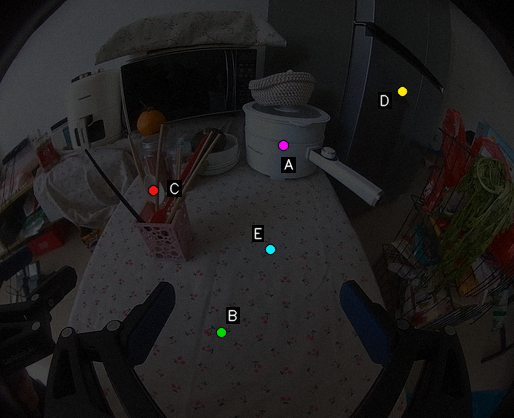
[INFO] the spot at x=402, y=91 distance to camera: 17in
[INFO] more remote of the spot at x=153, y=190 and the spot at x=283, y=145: the spot at x=283, y=145
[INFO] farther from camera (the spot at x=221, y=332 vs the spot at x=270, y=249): the spot at x=270, y=249
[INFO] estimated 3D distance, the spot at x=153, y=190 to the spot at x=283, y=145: 12in
